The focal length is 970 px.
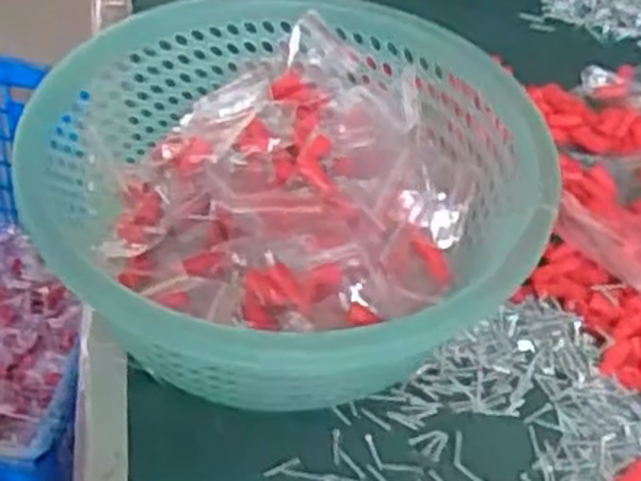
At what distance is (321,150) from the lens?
58.5cm

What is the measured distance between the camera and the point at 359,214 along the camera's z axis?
55.9cm

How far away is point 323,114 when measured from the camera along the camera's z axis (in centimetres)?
61.1

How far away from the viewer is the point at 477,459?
526mm

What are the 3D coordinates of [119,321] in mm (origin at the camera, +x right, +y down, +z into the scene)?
(-90, 36, 427)

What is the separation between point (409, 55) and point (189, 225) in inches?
6.72

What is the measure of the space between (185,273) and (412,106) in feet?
0.58

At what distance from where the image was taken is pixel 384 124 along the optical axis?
594 millimetres

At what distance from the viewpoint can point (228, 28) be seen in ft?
1.99

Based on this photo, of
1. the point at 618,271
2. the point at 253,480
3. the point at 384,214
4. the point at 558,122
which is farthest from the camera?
the point at 558,122

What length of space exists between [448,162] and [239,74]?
0.14 m

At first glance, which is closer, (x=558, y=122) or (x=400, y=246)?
(x=400, y=246)

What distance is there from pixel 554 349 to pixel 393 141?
0.15 meters

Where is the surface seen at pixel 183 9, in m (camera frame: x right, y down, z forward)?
(-0.083, -0.140, 0.596)

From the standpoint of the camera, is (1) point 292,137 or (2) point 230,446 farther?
(1) point 292,137

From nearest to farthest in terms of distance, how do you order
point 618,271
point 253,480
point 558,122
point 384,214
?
point 253,480 < point 384,214 < point 618,271 < point 558,122

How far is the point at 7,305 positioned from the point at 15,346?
0.10 m

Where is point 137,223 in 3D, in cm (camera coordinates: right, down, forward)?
(-10.7, -1.0, 55.9)

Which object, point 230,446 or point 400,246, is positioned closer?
point 230,446

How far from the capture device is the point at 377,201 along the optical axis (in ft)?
1.82

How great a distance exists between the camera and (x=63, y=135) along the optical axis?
0.53 metres

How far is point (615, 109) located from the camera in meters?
0.74

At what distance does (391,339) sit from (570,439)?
0.554 ft
